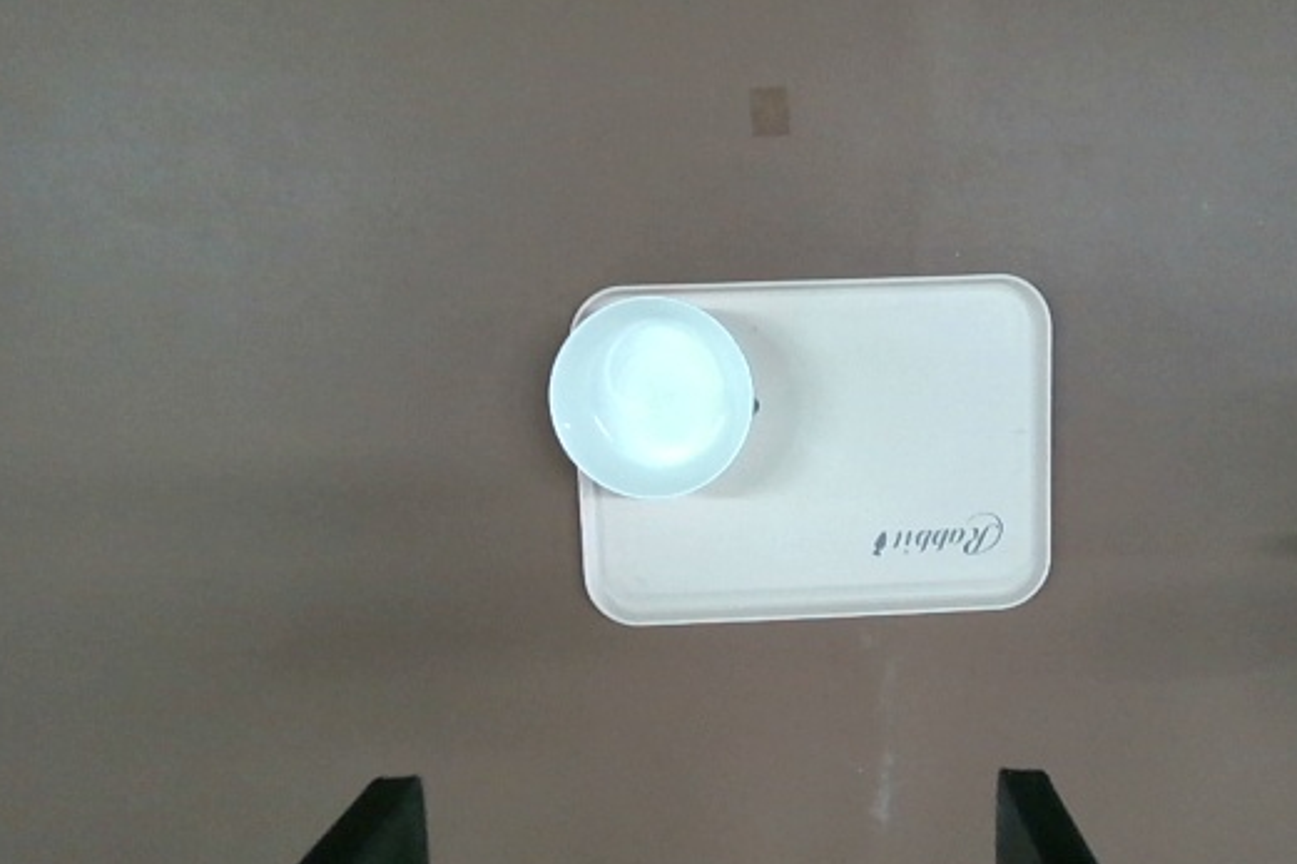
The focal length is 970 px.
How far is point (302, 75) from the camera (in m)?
0.58
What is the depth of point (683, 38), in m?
0.59
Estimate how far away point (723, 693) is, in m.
0.65
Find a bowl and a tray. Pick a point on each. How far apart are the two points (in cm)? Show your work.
Bowl: at (646, 399), depth ≈ 60.3 cm
Tray: at (917, 444), depth ≈ 63.0 cm
Difference across the image ≈ 17.5 cm
Depth difference = 63.0 − 60.3 = 2.7 cm
Distance = √(difference across the image² + depth difference²) = √(17.5² + 2.7²) = 17.7 cm
